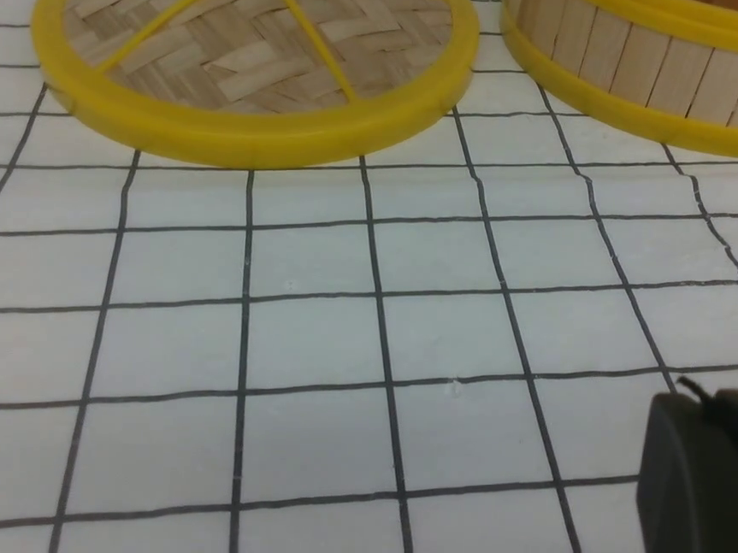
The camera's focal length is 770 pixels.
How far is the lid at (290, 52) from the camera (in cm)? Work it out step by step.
Actual span ≈ 20.2 cm
Endpoints: (39, 52), (474, 52)
Apparent span = 474 − 39 = 435 px
Distance = focal length × actual span ÷ apparent span = 770 × 20.2 ÷ 435 = 35.8 cm
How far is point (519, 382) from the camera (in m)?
0.26
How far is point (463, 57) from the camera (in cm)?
38.0
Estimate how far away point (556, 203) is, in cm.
32.9
